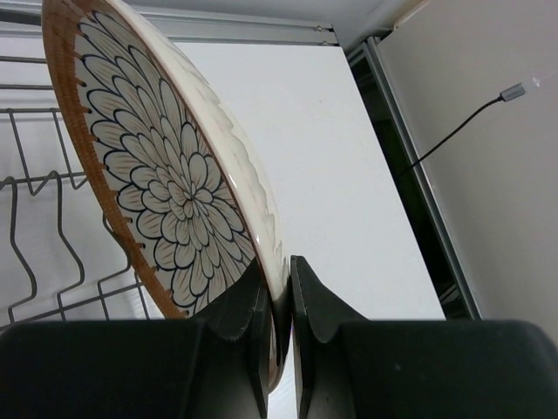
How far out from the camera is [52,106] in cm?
32.0

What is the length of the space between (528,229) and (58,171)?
0.748 metres

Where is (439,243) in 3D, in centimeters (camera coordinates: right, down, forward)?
(35.0, 6.8, 77.4)

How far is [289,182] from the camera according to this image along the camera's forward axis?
46.2cm

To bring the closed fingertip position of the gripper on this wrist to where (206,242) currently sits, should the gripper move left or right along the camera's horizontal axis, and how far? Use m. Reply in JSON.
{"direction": "left", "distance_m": 0.044}

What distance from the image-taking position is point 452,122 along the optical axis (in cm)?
69.6

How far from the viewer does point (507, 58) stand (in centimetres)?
59.4

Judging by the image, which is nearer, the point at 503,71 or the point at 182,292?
the point at 182,292

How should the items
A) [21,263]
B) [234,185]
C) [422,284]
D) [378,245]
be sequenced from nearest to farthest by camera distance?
[234,185] → [21,263] → [378,245] → [422,284]

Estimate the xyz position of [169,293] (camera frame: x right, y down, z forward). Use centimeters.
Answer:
(-7.8, 5.4, 23.1)

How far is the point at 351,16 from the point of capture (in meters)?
0.664

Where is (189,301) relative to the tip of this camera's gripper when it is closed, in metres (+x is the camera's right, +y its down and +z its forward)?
(-0.059, 0.035, 0.072)

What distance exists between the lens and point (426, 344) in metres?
0.032

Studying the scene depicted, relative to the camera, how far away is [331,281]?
462 mm

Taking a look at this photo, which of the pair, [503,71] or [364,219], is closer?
[364,219]

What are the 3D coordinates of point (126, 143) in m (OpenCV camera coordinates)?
(-0.095, -0.042, 0.204)

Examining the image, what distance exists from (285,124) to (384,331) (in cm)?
47.0

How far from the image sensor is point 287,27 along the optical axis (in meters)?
0.552

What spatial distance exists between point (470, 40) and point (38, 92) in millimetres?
688

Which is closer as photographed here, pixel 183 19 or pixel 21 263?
pixel 21 263

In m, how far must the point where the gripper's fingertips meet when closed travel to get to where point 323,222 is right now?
0.335

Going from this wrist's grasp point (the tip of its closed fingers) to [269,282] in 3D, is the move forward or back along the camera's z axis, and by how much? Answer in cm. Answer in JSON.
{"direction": "back", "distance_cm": 4.4}

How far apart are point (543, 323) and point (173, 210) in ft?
2.499

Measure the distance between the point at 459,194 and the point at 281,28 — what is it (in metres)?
0.490

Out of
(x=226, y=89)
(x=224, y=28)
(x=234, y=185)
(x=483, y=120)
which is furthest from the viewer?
(x=483, y=120)

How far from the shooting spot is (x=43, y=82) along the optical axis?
1.052 ft

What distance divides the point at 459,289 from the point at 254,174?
0.791m
